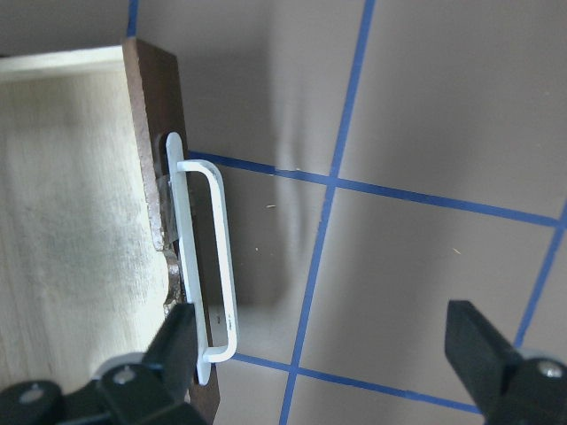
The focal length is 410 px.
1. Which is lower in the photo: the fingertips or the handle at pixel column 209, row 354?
the handle at pixel column 209, row 354
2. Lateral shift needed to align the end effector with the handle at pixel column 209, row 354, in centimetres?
left 8.0 centimetres
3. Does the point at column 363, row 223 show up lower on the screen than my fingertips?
no
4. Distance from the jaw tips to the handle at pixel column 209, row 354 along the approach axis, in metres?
0.155 metres
